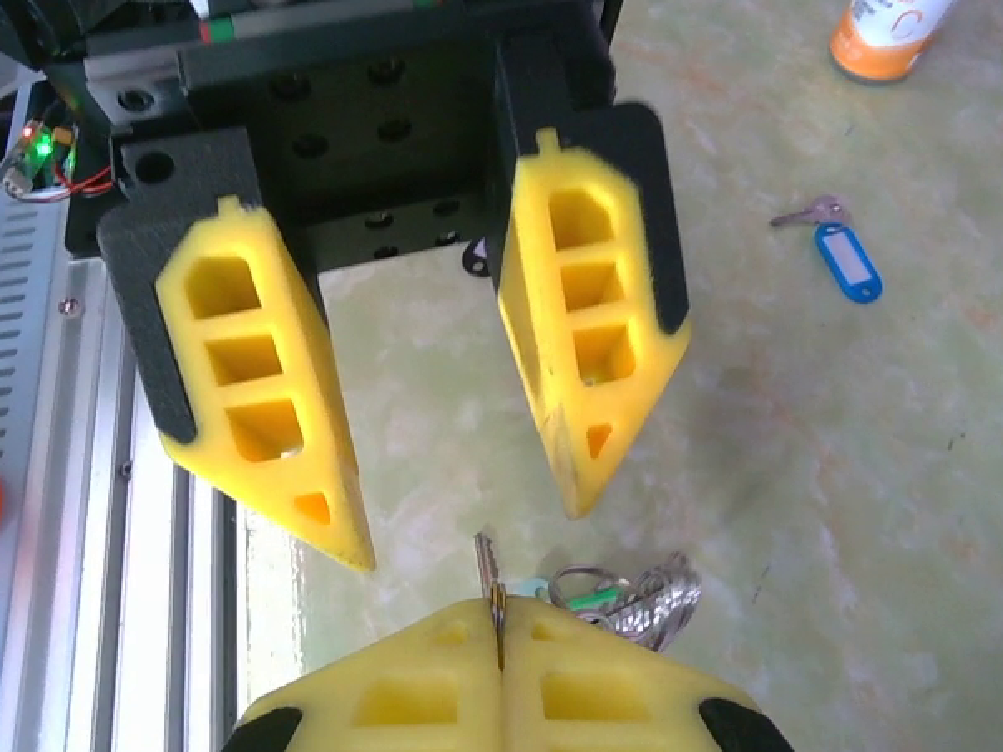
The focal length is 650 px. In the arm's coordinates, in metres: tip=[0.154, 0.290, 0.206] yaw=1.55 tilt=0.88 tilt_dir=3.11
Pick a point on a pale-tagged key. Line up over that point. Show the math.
Pale-tagged key: at (824, 211)
Going straight down, the gripper lands at: (499, 671)
Gap right in the image ≈ 0.183 m
Gap up in the image ≈ 0.224 m
Image right, in the arm's axes = (cos(yaw), sin(yaw)) = (cos(1.55), sin(1.55)) = (0.021, 1.000)
Image up, in the arm's axes = (-sin(yaw), cos(yaw)) = (-1.000, 0.021)
Move = gap right * image right + gap up * image up = 0.183 * (0.021, 1.000) + 0.224 * (-1.000, 0.021) = (-0.220, 0.188) m
New position = tip + move = (0.154, 0.290) + (-0.220, 0.188) = (-0.066, 0.478) m
Distance to move = sqrt((-0.220)^2 + 0.188^2) = 0.289 m
Lined up already (within 0.02 m)? 0.289 >= 0.02, so no
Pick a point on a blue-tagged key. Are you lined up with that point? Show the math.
Blue-tagged key: at (854, 271)
Going straight down, the gripper lands at: (499, 671)
Gap right in the image ≈ 0.189 m
Gap up in the image ≈ 0.185 m
Image right, in the arm's axes = (cos(yaw), sin(yaw)) = (cos(1.55), sin(1.55)) = (0.021, 1.000)
Image up, in the arm's axes = (-sin(yaw), cos(yaw)) = (-1.000, 0.021)
Move = gap right * image right + gap up * image up = 0.189 * (0.021, 1.000) + 0.185 * (-1.000, 0.021) = (-0.181, 0.193) m
New position = tip + move = (0.154, 0.290) + (-0.181, 0.193) = (-0.027, 0.483) m
Distance to move = sqrt((-0.181)^2 + 0.193^2) = 0.265 m
Lined up (within 0.02 m)? 0.265 >= 0.02, so no
